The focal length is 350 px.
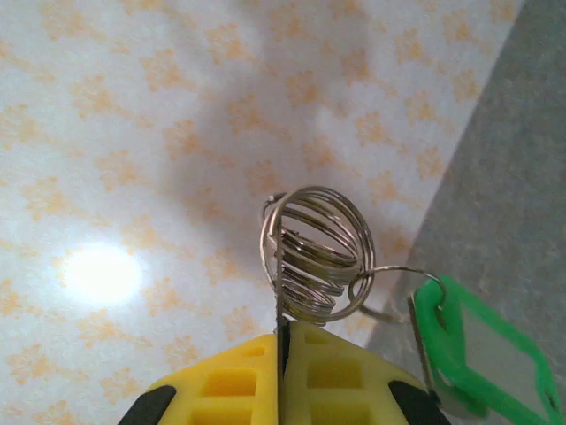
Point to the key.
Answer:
(478, 355)

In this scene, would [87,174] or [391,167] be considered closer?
[87,174]

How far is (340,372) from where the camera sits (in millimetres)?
71

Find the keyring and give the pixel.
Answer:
[314, 257]

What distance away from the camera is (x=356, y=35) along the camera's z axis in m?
0.518

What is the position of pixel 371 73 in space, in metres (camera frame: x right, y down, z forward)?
(0.143, -0.215, 0.532)

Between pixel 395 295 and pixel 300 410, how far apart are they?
56.0cm

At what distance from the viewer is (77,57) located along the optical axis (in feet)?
1.405

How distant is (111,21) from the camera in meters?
0.433

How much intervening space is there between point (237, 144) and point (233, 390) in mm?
449

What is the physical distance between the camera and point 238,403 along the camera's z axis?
0.059 metres

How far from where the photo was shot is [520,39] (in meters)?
0.554

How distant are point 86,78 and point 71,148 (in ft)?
0.295

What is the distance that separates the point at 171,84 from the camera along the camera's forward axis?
0.462 meters

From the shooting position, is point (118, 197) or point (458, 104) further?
point (458, 104)

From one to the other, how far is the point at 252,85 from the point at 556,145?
39.8cm

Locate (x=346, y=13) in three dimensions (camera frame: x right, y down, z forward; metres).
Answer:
(0.100, -0.294, 0.509)

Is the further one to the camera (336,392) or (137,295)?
(137,295)

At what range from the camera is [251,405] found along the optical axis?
0.191 feet
